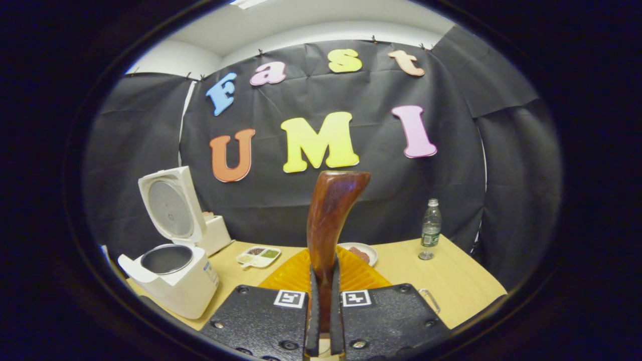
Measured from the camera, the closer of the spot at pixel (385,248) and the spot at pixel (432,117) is the spot at pixel (385,248).
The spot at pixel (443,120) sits 62.4 cm from the camera.
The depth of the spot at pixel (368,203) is 73.2 cm.
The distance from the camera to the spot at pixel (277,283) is 7.7 cm.
